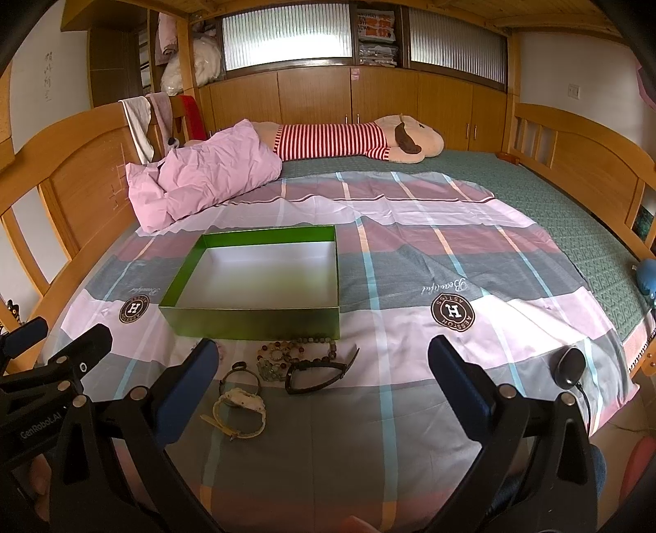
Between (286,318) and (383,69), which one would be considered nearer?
(286,318)

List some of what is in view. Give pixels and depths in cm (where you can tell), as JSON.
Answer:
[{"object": "thin bangle", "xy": [240, 375]}, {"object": "empty green box", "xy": [254, 320], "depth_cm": 32.6}, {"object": "black watch", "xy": [320, 371], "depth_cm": 31.7}, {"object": "cream watch", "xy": [242, 406]}]

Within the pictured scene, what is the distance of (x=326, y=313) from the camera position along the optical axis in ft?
1.03

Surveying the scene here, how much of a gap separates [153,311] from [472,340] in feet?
1.85

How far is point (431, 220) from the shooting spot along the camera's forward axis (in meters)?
0.61

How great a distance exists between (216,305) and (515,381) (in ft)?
1.65

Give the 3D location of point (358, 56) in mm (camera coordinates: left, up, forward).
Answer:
(-189, 1169, 1036)

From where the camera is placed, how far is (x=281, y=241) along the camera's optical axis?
48.4 cm

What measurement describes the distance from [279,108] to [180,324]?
1.23 meters

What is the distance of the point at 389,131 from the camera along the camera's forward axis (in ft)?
3.35

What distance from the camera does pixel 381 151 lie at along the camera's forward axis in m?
1.03

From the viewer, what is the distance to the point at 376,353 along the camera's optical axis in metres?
0.33

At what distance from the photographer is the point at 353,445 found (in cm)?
23.4

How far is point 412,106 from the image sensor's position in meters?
1.15

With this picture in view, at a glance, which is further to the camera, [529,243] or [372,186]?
[372,186]

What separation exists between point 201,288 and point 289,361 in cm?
24.1

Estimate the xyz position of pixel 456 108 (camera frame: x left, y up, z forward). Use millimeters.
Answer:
(-788, 940, 1134)

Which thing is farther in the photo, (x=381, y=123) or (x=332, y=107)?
(x=332, y=107)
